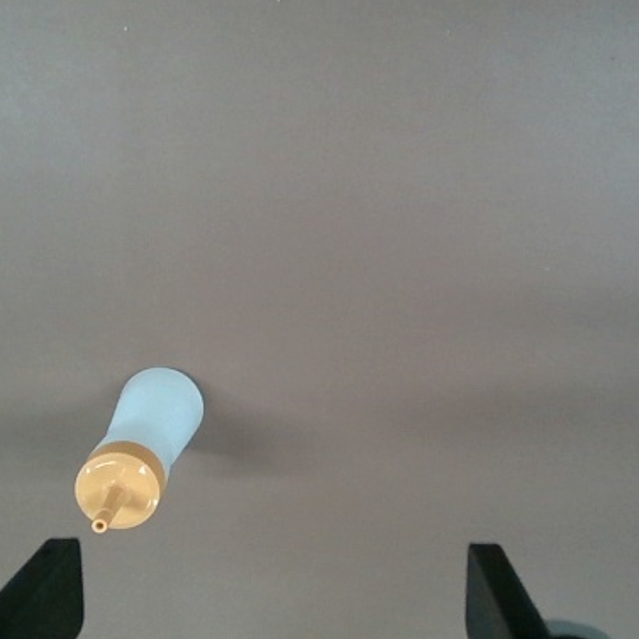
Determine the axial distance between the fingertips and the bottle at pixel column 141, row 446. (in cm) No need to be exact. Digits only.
26
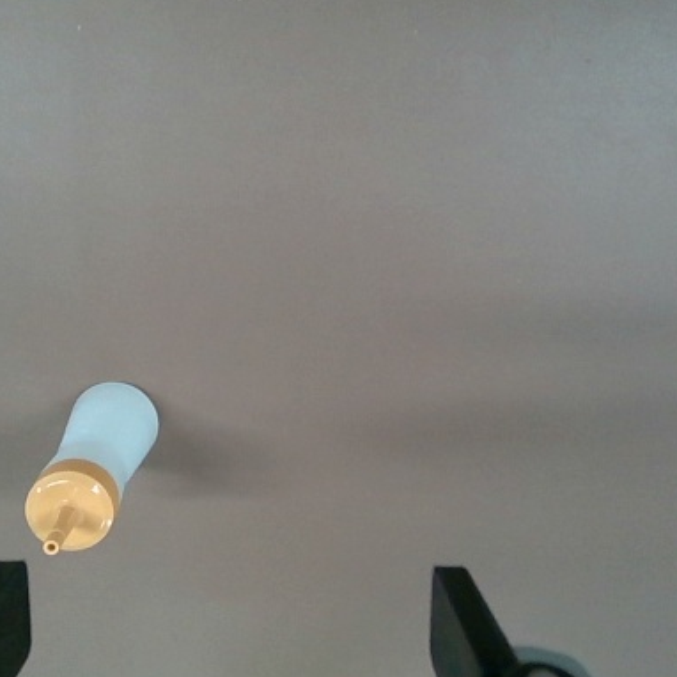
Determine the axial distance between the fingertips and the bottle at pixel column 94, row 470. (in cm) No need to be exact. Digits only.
25
